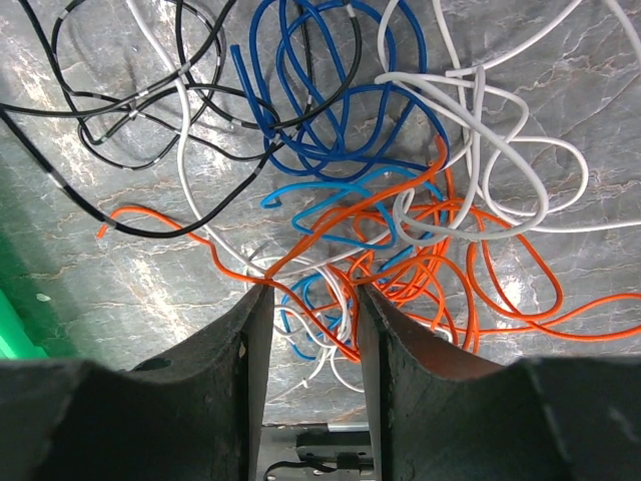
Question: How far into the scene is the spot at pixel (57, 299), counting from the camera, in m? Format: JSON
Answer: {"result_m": 0.208}

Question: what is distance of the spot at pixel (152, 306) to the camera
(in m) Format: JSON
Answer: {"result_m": 0.209}

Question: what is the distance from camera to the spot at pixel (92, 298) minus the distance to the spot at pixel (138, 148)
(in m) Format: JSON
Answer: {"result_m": 0.057}

